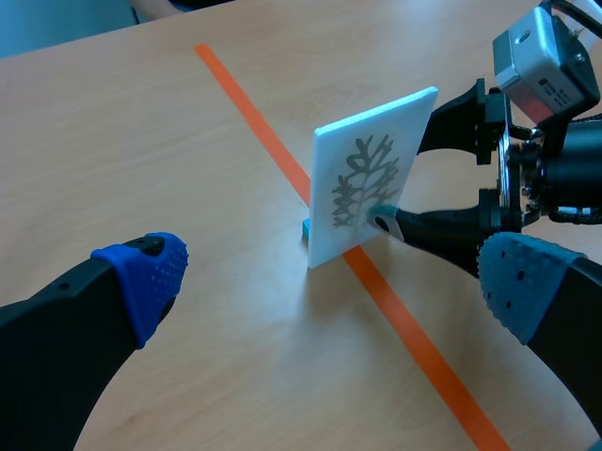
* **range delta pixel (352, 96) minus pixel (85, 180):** 65 millimetres
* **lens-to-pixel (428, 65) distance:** 462 millimetres
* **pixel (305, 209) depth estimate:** 350 millimetres
